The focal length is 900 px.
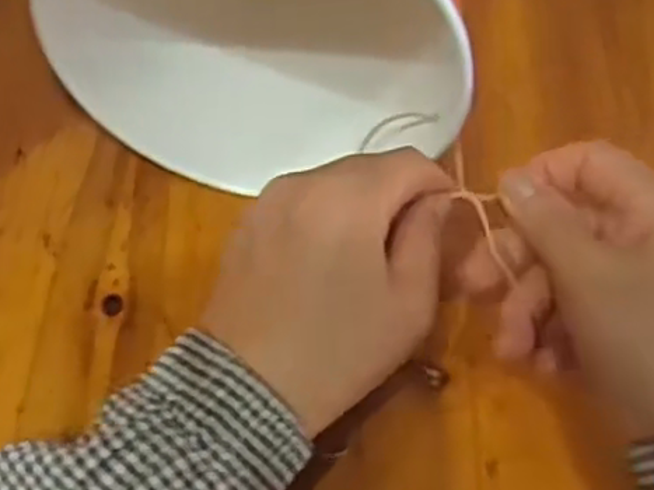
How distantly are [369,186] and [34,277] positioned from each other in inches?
5.95

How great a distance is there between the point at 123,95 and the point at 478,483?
20.6 cm

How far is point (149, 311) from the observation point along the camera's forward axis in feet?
1.19

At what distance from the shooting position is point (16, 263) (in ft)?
1.20

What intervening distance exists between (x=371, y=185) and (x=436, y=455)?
115mm

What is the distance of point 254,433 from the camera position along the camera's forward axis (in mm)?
274

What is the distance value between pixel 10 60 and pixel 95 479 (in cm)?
23.5

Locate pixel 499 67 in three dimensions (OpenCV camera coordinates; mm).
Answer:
(85, -90, 456)

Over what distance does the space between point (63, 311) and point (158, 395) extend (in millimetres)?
95

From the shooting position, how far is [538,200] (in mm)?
331

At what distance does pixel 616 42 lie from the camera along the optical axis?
47.7 centimetres

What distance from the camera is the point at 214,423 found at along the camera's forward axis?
27.2cm

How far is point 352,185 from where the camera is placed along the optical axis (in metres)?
0.30

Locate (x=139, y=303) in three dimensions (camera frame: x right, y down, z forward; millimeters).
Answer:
(-77, 23, 364)

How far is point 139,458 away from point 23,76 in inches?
8.82

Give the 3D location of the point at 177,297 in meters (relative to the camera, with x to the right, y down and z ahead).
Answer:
(-0.062, 0.021, 0.369)

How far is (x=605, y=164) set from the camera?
336mm

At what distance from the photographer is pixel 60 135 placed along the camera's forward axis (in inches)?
15.62
